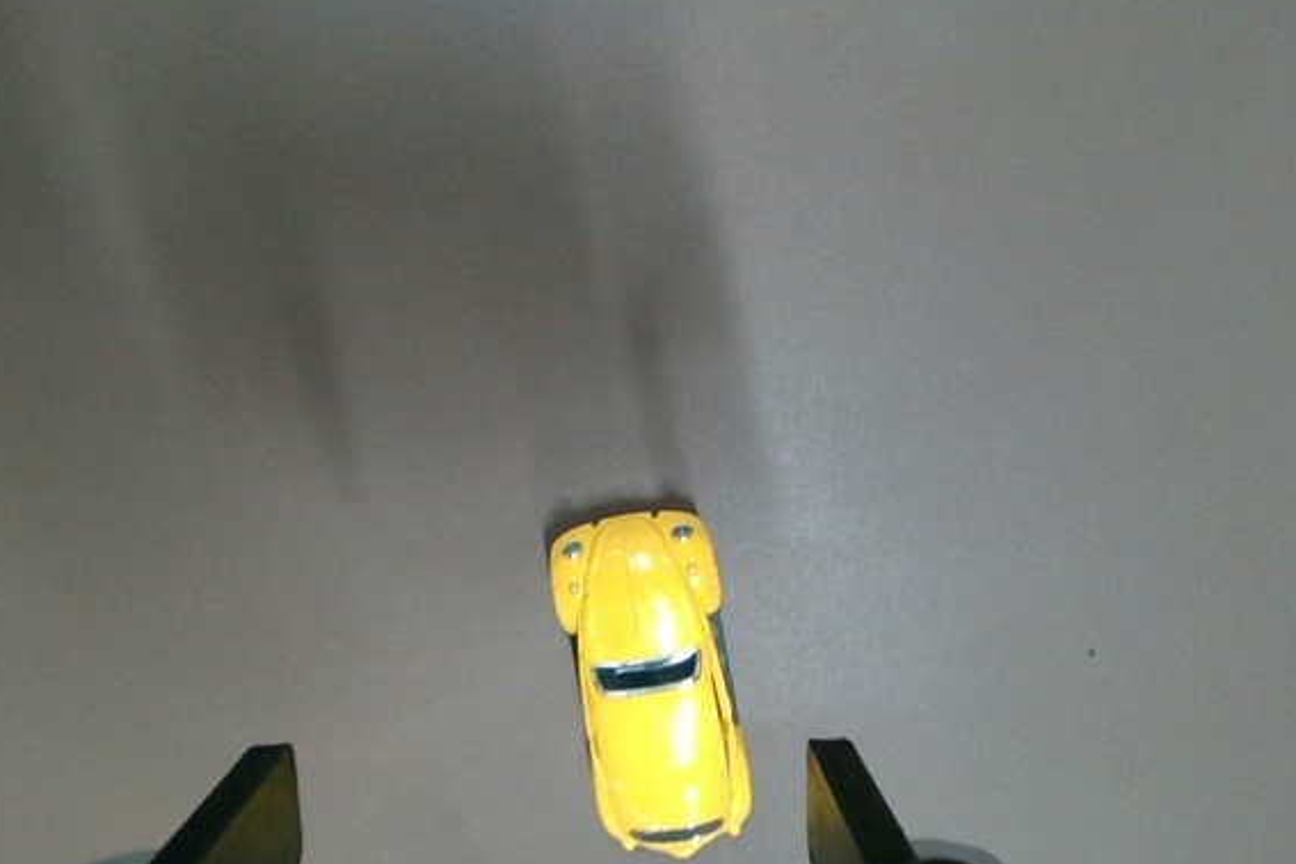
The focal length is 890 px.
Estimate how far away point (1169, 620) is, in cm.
26.2
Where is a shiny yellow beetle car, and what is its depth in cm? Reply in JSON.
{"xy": [636, 577], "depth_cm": 23.1}
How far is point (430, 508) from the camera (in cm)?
26.2
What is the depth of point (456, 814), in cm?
27.8
